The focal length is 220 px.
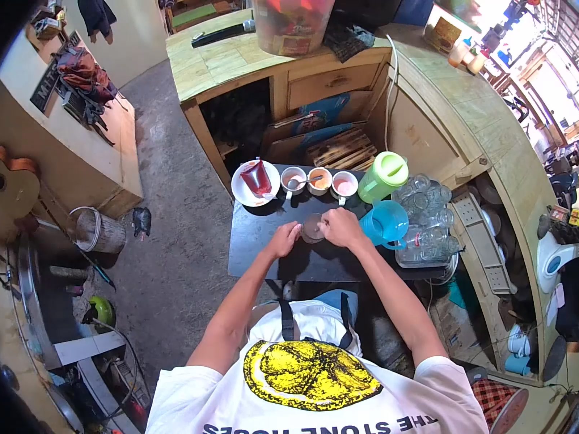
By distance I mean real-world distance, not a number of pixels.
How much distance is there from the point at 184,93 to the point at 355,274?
2.505 ft

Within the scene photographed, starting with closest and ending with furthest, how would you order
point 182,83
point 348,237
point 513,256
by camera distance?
point 348,237
point 182,83
point 513,256

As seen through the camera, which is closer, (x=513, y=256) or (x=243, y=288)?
(x=243, y=288)

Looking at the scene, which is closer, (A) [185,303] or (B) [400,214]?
(B) [400,214]

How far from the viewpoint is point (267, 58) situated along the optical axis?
1.806ft

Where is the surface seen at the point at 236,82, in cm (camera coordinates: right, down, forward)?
(-16.0, -38.6, 54.5)

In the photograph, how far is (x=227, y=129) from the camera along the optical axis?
77.9cm

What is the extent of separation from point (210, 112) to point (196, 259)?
3.270 ft

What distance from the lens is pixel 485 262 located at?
2.274ft

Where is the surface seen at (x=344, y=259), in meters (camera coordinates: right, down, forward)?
(0.177, 0.135, 0.692)

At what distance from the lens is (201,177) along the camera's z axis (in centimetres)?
150.5

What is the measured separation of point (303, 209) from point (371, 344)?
1231 millimetres

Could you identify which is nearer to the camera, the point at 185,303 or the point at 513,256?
the point at 513,256

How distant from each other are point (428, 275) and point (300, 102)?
0.81m

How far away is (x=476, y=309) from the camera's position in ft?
3.56

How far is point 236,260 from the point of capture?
0.69m

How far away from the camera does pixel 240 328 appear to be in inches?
15.20

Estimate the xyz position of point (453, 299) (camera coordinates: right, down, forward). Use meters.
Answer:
(1.124, 0.579, 1.152)

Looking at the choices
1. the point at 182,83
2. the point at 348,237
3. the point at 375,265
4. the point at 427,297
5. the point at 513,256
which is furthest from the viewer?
the point at 427,297

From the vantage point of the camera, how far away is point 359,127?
948mm

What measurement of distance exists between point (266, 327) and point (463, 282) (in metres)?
1.44

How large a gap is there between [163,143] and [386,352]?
93.55 inches

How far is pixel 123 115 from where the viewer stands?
1321mm
